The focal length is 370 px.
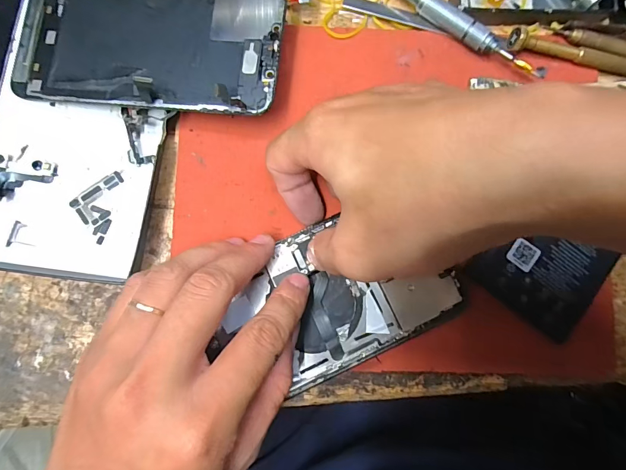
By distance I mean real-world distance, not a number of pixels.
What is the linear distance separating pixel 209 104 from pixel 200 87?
0.040 ft

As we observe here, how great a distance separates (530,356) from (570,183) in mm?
159

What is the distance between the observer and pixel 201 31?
0.666 feet

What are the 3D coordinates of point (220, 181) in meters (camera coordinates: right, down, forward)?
(-0.055, -0.031, 0.215)

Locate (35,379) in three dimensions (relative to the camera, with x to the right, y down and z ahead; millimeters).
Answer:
(-155, 81, 206)

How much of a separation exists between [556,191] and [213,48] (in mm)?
183

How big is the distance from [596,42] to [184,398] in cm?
29.4

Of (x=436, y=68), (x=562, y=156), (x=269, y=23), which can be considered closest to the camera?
(x=562, y=156)

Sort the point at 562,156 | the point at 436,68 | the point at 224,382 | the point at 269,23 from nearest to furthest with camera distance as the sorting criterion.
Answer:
1. the point at 562,156
2. the point at 224,382
3. the point at 269,23
4. the point at 436,68

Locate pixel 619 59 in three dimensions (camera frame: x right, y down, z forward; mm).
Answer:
(187, -107, 226)

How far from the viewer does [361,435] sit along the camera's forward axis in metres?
0.371

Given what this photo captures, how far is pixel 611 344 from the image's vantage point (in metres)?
0.218

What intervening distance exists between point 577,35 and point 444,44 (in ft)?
0.258

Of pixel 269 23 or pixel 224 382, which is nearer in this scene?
pixel 224 382

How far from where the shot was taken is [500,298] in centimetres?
21.2

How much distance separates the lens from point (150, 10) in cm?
20.5

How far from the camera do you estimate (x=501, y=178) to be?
0.320ft

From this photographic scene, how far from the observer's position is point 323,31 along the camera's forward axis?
223 mm

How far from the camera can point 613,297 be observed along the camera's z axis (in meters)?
0.224

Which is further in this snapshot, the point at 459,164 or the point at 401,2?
the point at 401,2

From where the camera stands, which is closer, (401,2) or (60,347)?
(60,347)

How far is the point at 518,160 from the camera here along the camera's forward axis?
0.314 ft

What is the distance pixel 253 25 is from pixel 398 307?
0.570 ft
